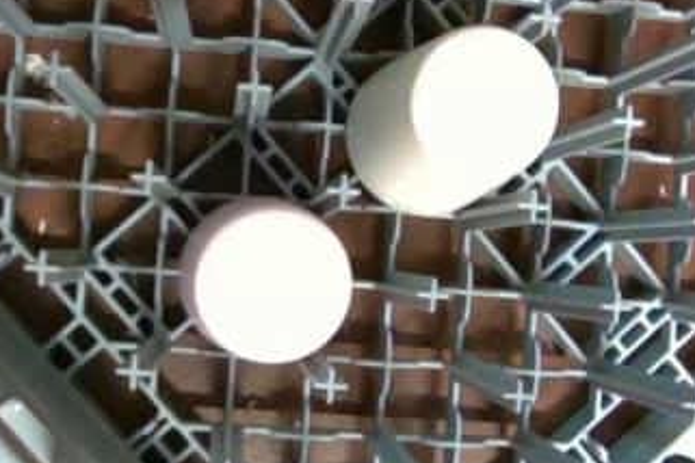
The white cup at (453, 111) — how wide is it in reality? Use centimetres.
6.1
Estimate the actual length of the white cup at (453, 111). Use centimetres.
9.0
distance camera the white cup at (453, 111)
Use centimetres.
25.8
